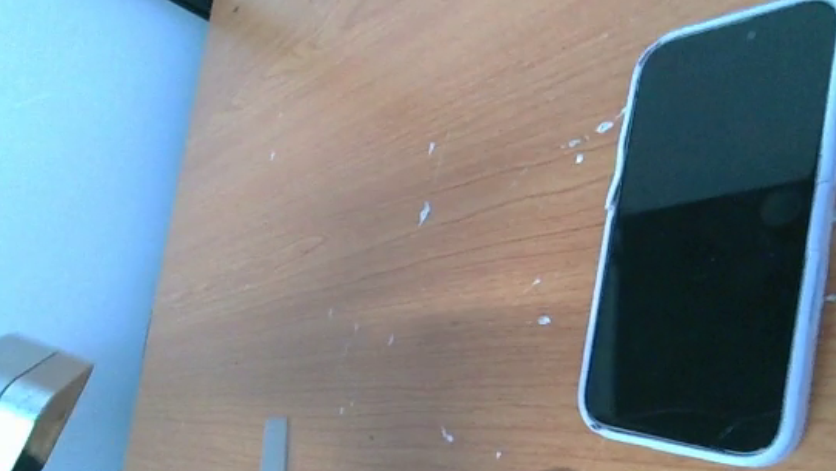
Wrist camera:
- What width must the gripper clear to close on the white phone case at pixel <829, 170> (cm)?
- 7.8 centimetres
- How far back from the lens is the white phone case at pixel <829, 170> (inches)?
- 6.9 inches
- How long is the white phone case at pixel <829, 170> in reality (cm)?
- 15.2 centimetres
